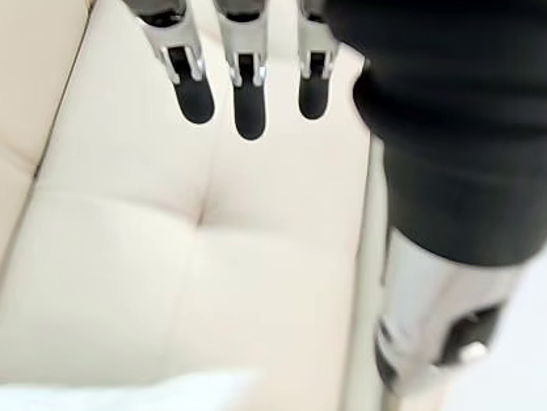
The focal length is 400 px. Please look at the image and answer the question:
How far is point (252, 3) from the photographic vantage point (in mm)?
125

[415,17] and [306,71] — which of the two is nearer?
[415,17]

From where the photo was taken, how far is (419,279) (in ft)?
0.255

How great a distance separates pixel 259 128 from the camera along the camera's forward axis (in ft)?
0.627

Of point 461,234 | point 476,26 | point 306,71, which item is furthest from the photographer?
point 306,71

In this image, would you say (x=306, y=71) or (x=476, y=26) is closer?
(x=476, y=26)

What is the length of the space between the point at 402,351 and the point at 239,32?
0.119 metres

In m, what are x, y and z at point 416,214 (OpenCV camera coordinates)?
(0.025, 0.001, 0.069)

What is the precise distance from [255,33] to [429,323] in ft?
0.387

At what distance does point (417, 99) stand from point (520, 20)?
0.60 inches

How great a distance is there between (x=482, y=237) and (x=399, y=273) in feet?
0.067

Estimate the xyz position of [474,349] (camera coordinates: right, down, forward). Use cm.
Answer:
(4.5, 3.2, 8.7)

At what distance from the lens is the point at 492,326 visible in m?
0.082

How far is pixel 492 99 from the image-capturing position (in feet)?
0.164

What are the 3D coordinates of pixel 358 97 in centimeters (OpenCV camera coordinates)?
(1.5, -1.9, 6.8)

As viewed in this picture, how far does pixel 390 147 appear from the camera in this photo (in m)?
0.065

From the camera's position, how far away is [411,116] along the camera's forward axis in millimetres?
58

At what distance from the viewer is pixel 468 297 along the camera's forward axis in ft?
0.249

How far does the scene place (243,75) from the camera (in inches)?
6.56

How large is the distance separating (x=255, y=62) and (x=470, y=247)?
0.122m

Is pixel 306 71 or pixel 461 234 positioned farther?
pixel 306 71

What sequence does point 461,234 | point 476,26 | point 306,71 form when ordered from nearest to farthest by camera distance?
point 476,26 < point 461,234 < point 306,71
